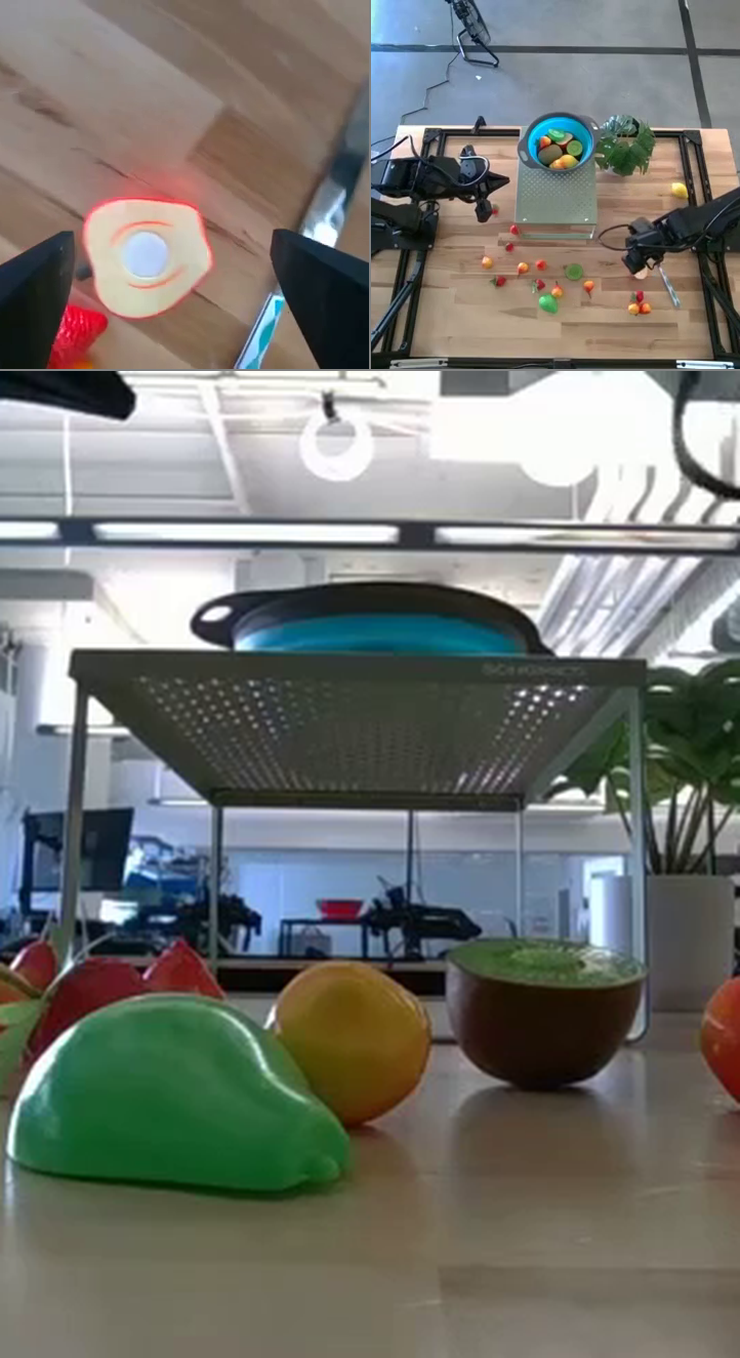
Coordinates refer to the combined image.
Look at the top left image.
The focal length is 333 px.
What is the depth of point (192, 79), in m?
0.143
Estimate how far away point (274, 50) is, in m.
0.134
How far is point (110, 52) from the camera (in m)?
0.146
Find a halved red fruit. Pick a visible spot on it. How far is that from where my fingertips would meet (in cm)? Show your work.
Where the fingertips would meet: at (180, 240), depth ≈ 10.9 cm
Halved red fruit: at (147, 257), depth ≈ 14.0 cm
Ahead = object depth − fingertip depth = 14.0 − 10.9 = 3.1 cm
Right of the fingertips ≈ -1.1 cm
Down from the fingertips ≈ 1.2 cm
Straight-line distance = √(ahead² + right² + down²) = √(3.1² + (-1.1)² + 1.2²) = 3.5 cm
